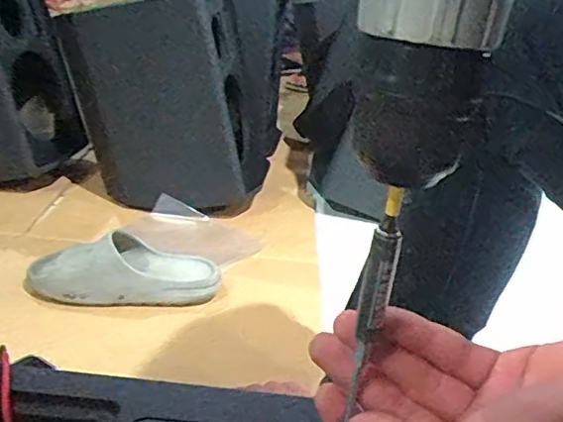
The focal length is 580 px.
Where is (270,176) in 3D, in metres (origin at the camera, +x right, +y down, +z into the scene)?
(-0.025, -0.076, 1.288)

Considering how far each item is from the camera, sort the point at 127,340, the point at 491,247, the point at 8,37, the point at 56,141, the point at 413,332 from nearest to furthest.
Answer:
the point at 413,332 → the point at 491,247 → the point at 127,340 → the point at 8,37 → the point at 56,141

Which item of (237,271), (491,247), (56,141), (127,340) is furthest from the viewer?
(56,141)

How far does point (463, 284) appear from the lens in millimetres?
491

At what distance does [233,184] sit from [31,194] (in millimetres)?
541

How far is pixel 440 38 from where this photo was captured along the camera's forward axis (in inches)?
6.60

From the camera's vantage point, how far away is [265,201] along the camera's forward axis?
1188 mm

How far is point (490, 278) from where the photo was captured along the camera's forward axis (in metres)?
0.493

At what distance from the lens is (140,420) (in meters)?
0.269

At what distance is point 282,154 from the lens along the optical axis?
1.540 metres

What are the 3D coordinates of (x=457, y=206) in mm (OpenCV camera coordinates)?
(147, -4, 483)

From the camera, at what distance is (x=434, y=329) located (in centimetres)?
24.6

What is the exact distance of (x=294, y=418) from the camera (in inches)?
10.94

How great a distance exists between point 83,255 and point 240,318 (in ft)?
0.815

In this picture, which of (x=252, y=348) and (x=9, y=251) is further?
(x=9, y=251)

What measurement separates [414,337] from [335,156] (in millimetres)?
952

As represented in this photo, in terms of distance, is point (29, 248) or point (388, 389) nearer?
point (388, 389)

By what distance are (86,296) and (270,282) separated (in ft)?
0.933

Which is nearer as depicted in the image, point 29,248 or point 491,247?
point 491,247

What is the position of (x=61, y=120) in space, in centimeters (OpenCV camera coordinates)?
(-50.2, -20.7, 132.1)

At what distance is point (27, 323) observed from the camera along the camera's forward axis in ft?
2.639

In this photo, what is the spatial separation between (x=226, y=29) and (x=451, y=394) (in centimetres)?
102.1

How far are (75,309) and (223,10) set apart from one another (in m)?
0.628
